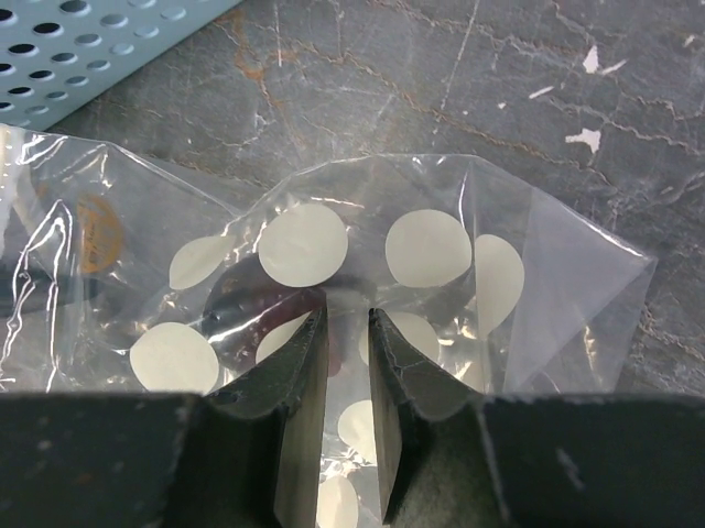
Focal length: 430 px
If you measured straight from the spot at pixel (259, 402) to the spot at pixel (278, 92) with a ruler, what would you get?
0.145 metres.
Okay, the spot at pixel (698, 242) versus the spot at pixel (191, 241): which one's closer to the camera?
The spot at pixel (698, 242).
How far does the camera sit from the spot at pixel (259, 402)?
0.073 metres.
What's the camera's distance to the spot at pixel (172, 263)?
0.179 metres.
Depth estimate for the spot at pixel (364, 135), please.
0.172 metres.
